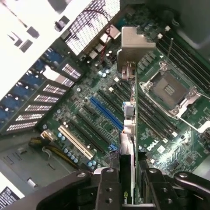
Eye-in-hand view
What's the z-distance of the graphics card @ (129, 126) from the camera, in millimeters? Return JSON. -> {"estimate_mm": 149}
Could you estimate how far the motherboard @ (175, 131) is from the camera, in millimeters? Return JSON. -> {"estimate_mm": 319}
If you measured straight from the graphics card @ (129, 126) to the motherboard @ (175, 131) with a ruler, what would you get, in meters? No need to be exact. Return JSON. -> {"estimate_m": 0.21}
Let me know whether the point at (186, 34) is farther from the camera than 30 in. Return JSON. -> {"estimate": false}
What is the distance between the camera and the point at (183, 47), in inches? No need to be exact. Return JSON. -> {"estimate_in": 13}
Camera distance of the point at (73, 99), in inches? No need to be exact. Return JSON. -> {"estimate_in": 14}
